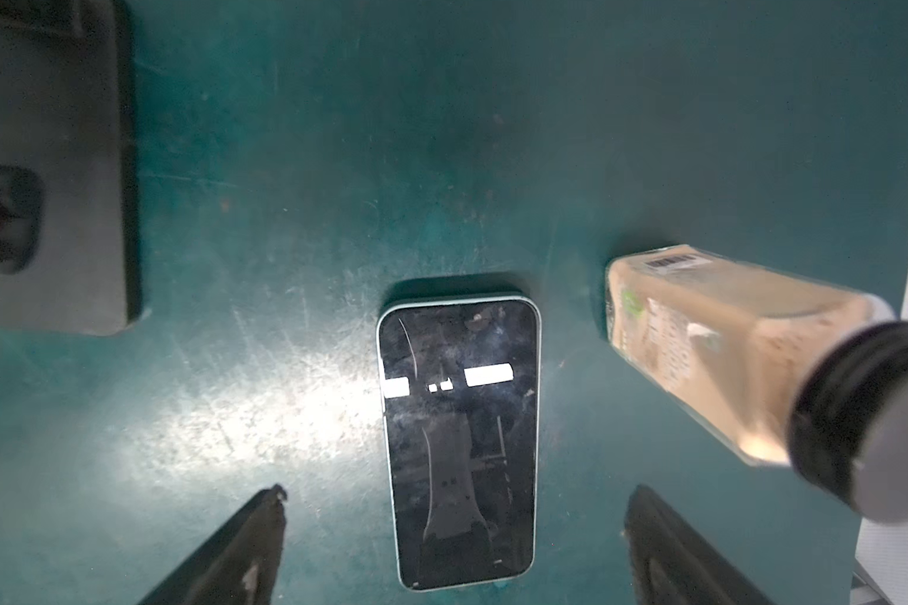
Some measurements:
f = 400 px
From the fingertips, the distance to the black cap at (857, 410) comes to 0.091 m.
